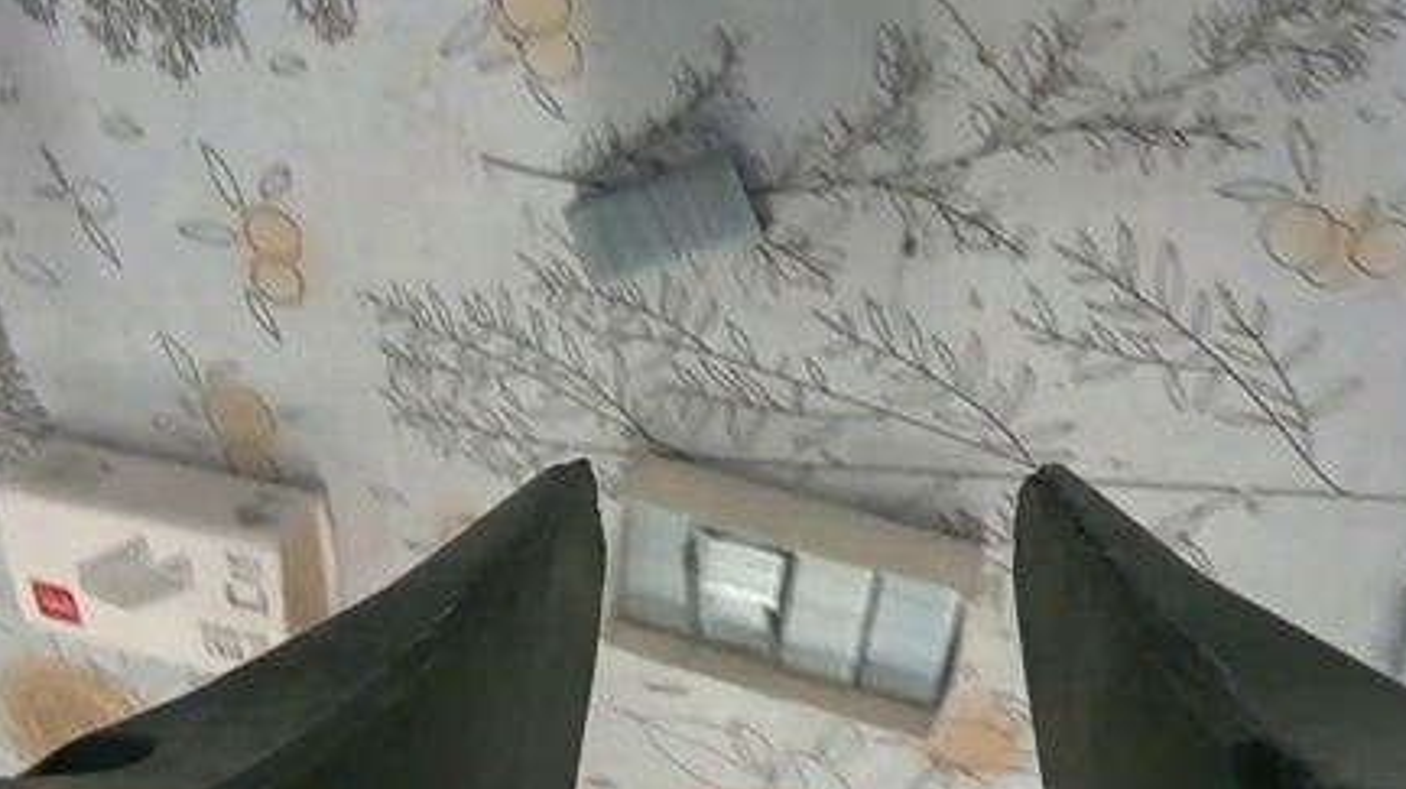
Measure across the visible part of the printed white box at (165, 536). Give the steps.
Physical span ≈ 3.3 cm
Endpoints: (142, 651), (180, 467)
Apparent span = √((180 − 142)² + (651 − 467)²) = 188 px
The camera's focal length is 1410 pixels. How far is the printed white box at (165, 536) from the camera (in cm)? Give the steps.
Distance = focal length × physical span / apparent span = 1410 × 3.3 / 188 = 24.8 cm
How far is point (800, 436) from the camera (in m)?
0.211
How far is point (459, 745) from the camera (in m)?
0.093
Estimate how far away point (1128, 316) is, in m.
0.190
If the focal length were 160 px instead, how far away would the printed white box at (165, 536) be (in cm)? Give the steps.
Distance = focal length × physical span / apparent span = 160 × 3.3 / 188 = 2.8 cm
